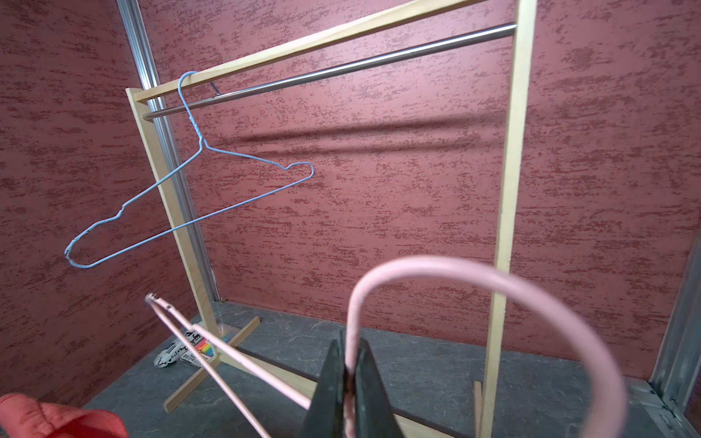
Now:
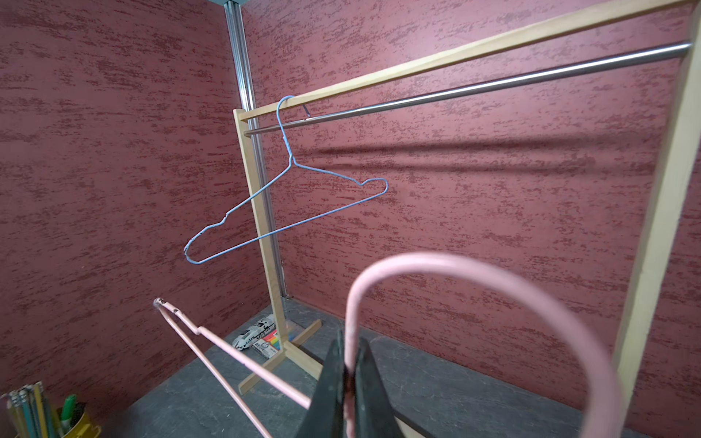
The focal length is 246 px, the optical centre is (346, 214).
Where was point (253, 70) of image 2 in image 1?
[155, 49]
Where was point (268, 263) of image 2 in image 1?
[189, 263]
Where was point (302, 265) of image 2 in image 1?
[234, 264]
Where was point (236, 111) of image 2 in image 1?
[129, 90]
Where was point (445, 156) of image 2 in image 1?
[364, 138]
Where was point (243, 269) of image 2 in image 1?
[162, 277]
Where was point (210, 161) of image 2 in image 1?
[104, 154]
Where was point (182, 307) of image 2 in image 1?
[81, 330]
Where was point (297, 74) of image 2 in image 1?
[208, 55]
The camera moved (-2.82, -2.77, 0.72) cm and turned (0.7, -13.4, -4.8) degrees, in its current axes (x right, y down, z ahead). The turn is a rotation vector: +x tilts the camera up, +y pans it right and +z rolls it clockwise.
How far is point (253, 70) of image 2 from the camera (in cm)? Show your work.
In image 1: (155, 49)
Lens distortion: small, but non-square pixels can throw off triangulation
Depth ~ 78.1 cm
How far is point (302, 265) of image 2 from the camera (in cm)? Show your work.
In image 1: (234, 264)
Lens distortion: small
Corrected for the turn = (234, 264) rotated by (-0.7, 13.4, 4.8) degrees = (294, 257)
Parallax in x = 294 - 302 = -8 px, too small to triangulate
Depth ~ 89.5 cm
